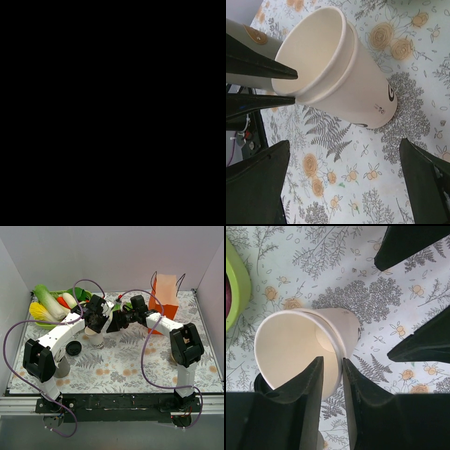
the open white paper cup @ column 357, row 85 distance from lens = 17.4 cm.
closest to lens, the surface at column 290, row 39 or the surface at column 272, row 164 = The surface at column 272, row 164.
the surface at column 381, row 29 distance from lens = 28.4 cm.
distance from camera to the surface at column 355, row 101 = 18.7 cm.
the surface at column 254, row 11 z distance from camera = 62.5 cm.
